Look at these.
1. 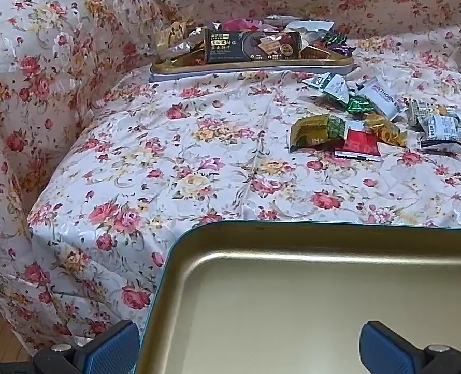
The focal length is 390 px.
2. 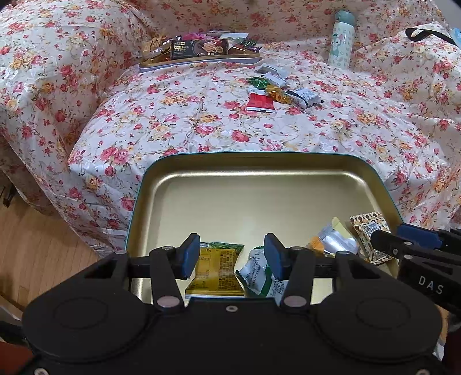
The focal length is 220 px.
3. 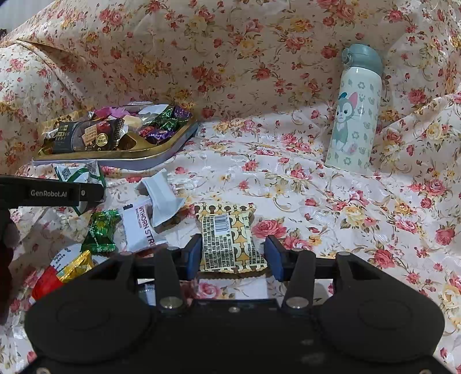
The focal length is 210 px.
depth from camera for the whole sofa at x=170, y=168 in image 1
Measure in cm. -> 39.5
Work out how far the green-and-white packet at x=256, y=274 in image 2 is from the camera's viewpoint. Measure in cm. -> 18.8
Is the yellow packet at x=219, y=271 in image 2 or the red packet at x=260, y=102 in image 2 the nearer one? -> yellow packet
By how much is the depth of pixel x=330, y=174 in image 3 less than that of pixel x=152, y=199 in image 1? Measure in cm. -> 11.3
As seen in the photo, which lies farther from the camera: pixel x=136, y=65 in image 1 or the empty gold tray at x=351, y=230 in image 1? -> pixel x=136, y=65 in image 1
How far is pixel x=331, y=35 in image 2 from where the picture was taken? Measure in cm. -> 48.7
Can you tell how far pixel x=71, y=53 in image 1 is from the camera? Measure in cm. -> 46.5
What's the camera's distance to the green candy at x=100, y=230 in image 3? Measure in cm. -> 15.3
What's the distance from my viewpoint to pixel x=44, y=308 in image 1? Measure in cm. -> 40.9
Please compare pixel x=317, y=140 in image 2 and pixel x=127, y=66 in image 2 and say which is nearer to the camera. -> pixel x=317, y=140 in image 2
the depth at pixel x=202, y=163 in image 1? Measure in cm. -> 39.5
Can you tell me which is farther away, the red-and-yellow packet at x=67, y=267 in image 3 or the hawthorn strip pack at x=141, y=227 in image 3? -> hawthorn strip pack
